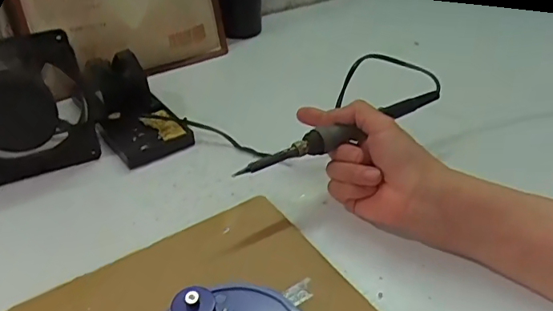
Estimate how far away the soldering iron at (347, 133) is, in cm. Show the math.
Edges: (233, 175), (439, 93)
Real span parallel to the image plane ≈ 18.8 cm
Span in pixels = √((439 - 233)² + (175 - 93)²) = 222 px
Focal length ≈ 490 px
Depth = focal length · real span / span in pixels = 490 · 18.8 / 222 = 41.5 cm
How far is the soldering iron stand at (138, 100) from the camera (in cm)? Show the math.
Edges: (90, 60), (164, 157)
Real span parallel to the image plane ≈ 12.1 cm
Span in pixels = √((164 - 90)² + (157 - 60)²) = 122 px
Depth = focal length · real span / span in pixels = 490 · 12.1 / 122 = 48.6 cm
